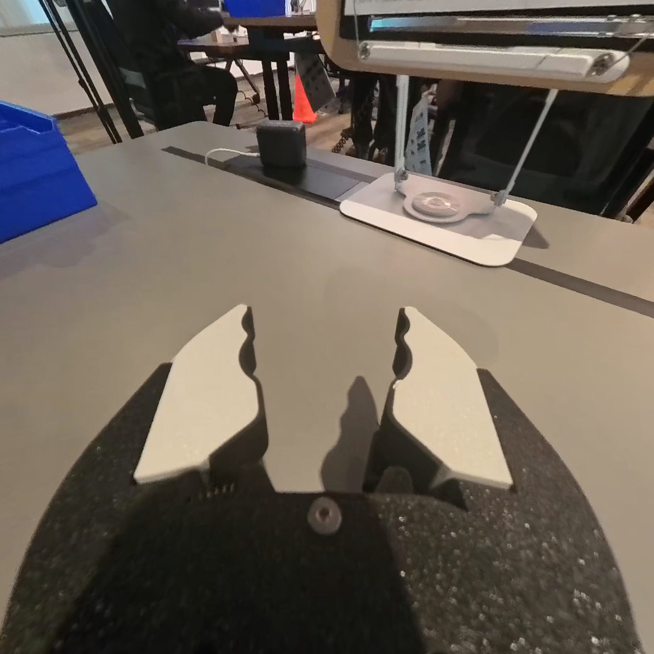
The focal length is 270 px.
sensor-to-spot at pixel column 405, row 282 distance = 283 mm
viewer distance to the spot at pixel column 200, row 59 = 3274 mm
farther from lens, the spot at pixel column 19, row 11 or the spot at pixel column 327, row 249 = the spot at pixel column 19, row 11
